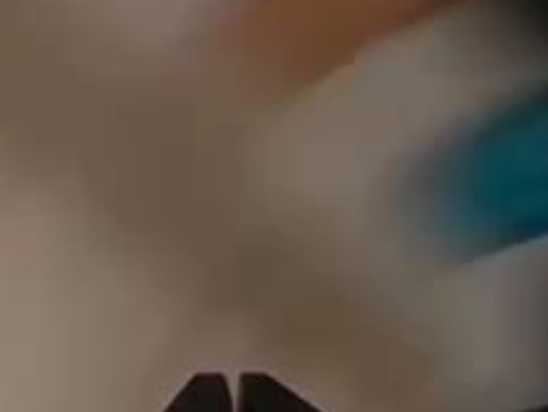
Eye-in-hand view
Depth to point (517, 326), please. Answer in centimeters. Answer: About 38.3 centimeters.
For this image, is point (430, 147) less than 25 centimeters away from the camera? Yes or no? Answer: No.
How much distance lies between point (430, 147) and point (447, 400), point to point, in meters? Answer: About 0.123 meters.
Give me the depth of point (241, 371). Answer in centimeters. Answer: About 33.6 centimeters.
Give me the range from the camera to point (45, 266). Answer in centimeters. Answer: About 30.0 centimeters.
